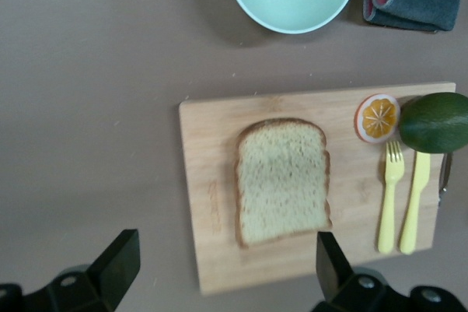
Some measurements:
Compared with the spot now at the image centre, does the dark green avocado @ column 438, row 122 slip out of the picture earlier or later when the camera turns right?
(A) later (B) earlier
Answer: A
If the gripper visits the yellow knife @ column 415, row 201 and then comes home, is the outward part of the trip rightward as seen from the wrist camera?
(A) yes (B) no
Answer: A
